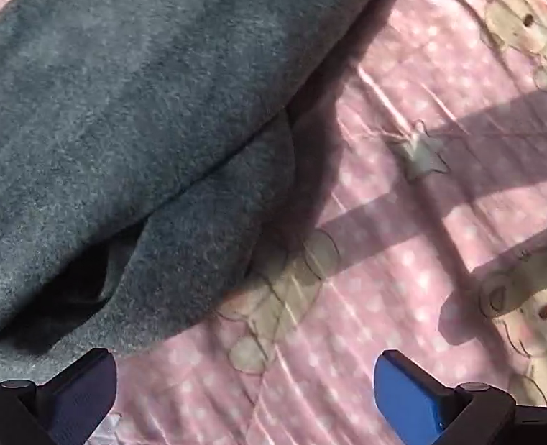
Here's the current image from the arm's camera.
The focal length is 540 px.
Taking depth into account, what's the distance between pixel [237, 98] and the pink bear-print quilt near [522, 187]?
117 millimetres
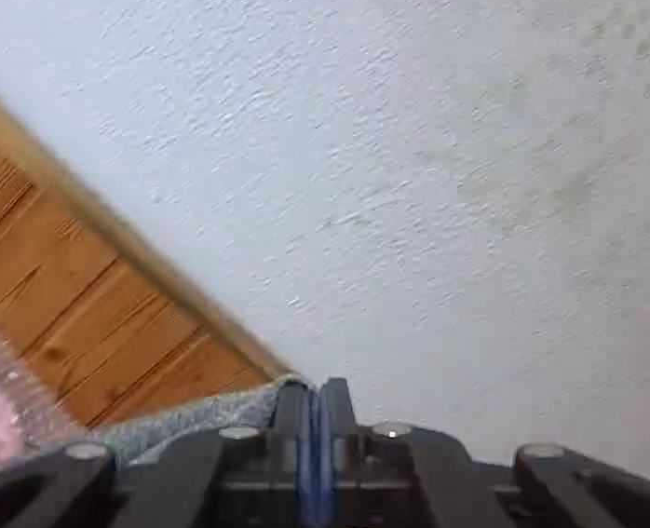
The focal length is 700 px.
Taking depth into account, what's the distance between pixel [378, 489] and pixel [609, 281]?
596 millimetres
